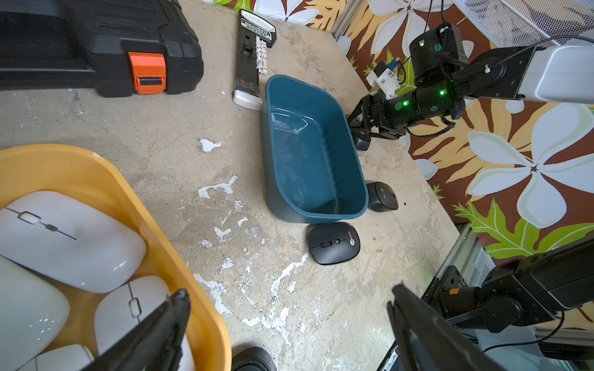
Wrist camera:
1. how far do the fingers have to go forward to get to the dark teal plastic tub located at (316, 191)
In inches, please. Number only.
10.5
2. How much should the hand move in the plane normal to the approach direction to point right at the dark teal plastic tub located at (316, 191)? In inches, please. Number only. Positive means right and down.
(1.5, 3.8)
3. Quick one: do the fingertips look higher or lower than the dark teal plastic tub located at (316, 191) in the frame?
lower
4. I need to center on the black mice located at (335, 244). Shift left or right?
right
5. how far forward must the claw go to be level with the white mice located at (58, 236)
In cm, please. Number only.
7.5
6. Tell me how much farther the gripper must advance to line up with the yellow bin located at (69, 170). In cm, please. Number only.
11.3
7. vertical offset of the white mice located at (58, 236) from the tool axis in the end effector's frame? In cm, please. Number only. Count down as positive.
3.0
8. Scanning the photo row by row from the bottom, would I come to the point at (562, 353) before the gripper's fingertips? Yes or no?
yes
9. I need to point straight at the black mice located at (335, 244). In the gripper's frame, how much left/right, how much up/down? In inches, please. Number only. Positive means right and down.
(2.4, 5.3)
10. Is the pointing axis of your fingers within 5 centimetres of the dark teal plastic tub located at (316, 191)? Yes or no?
no
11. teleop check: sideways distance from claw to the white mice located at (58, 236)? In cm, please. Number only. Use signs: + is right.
-19.9
